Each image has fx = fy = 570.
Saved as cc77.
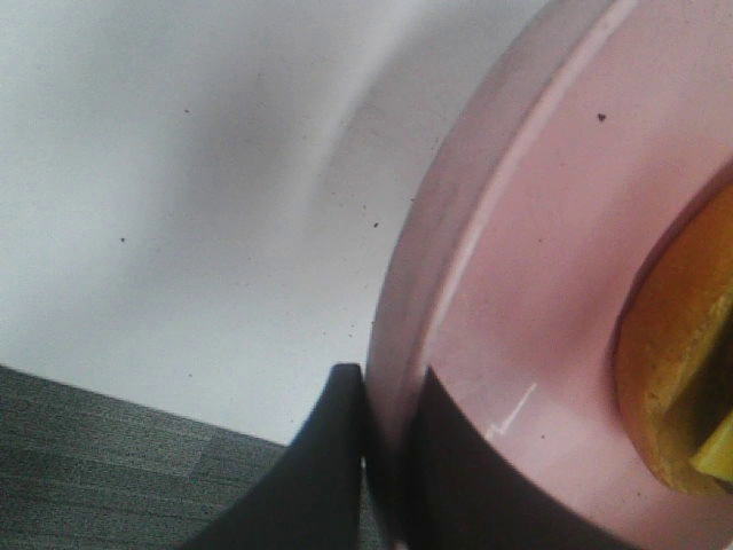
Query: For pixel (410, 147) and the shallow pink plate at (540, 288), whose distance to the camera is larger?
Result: pixel (410, 147)
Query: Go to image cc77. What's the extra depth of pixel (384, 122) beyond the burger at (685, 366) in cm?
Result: 6.8 centimetres
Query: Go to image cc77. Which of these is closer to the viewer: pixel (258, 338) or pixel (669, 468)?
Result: pixel (669, 468)
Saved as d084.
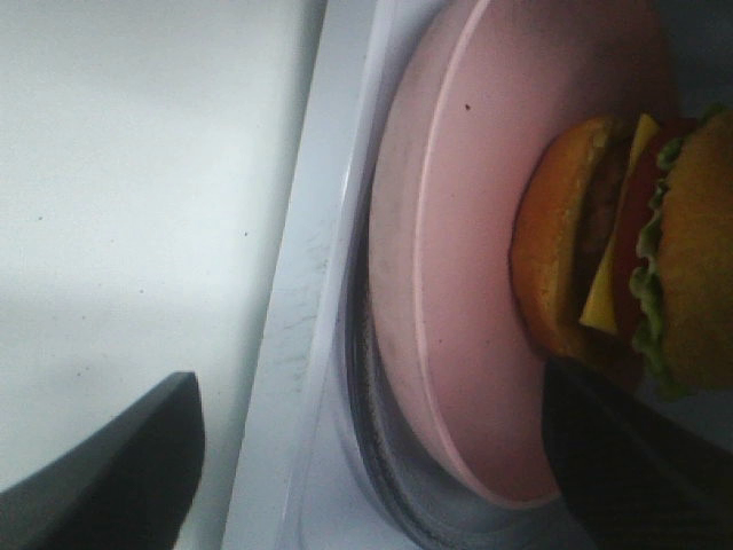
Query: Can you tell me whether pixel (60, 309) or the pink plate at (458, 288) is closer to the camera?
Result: pixel (60, 309)
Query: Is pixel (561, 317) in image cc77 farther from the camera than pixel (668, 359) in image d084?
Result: no
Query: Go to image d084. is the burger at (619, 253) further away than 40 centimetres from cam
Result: no
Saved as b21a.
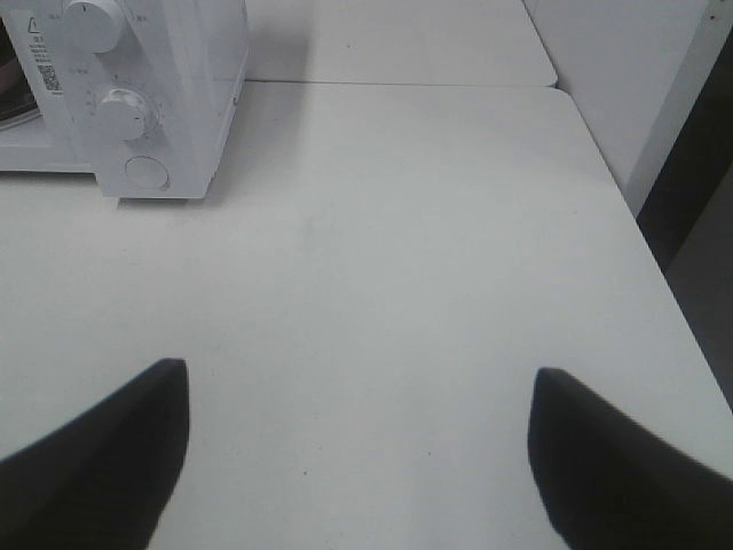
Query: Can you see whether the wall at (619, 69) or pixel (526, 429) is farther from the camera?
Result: the wall at (619, 69)
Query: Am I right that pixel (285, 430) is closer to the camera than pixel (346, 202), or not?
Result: yes
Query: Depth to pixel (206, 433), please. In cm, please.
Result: 37.9 centimetres
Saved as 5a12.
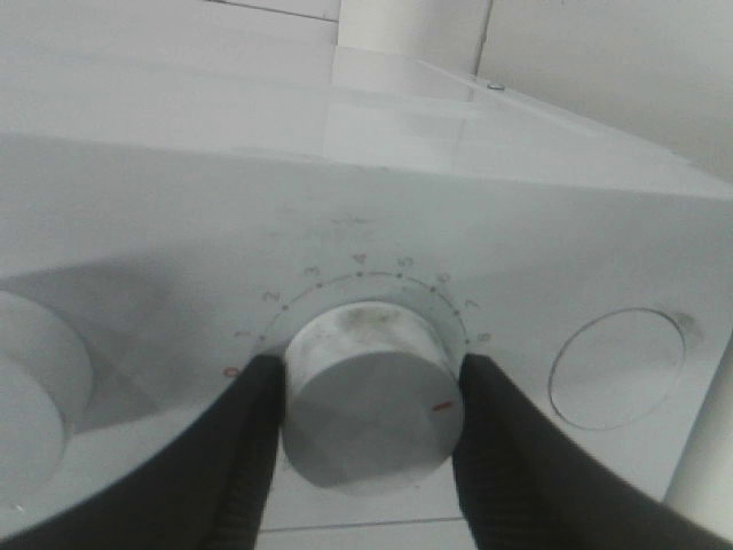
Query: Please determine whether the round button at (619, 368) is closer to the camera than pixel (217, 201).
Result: no
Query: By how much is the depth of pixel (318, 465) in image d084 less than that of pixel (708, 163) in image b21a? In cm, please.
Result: 82.2 centimetres
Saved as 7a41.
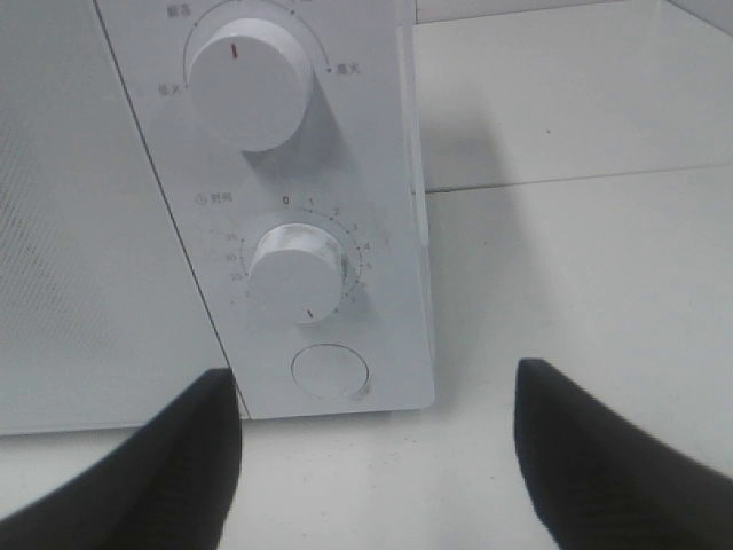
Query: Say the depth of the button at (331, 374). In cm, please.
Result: 25.7 centimetres
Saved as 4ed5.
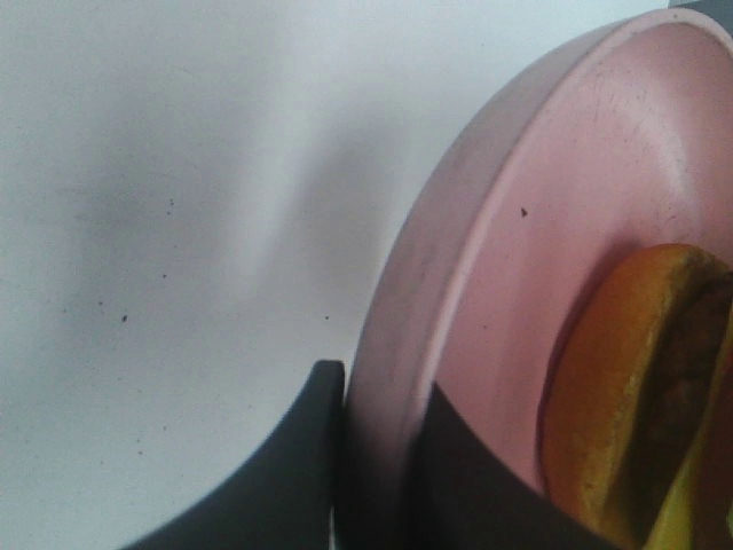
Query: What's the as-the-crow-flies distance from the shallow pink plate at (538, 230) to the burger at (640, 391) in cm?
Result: 4.7 centimetres
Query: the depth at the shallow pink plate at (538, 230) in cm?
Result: 14.5 centimetres
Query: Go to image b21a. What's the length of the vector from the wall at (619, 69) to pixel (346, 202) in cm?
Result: 31.1 centimetres
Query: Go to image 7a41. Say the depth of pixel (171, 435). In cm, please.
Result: 8.6 centimetres
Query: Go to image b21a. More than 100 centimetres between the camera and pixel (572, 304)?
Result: no
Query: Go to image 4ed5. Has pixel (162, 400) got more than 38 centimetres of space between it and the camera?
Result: no
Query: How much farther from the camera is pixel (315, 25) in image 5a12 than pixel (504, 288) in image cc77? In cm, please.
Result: 68.3 centimetres
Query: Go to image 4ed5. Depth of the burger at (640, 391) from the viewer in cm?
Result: 14.3 centimetres
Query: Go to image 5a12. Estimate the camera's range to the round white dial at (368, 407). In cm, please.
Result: 10.4 centimetres
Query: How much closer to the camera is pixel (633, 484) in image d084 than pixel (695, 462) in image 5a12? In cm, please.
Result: 7.9 centimetres
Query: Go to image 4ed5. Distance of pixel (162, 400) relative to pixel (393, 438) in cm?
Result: 13.4 centimetres
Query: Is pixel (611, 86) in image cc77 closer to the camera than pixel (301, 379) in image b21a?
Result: yes
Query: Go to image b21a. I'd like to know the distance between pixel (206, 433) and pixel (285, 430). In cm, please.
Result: 5.2 centimetres
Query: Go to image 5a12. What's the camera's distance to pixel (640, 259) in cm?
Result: 12.2 centimetres
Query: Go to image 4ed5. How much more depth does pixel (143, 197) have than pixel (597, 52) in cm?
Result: 8.7 centimetres
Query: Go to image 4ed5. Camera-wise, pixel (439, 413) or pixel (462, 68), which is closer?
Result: pixel (439, 413)
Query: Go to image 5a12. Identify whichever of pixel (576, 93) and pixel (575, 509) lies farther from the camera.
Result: pixel (576, 93)
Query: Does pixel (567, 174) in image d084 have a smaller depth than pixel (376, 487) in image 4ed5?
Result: no
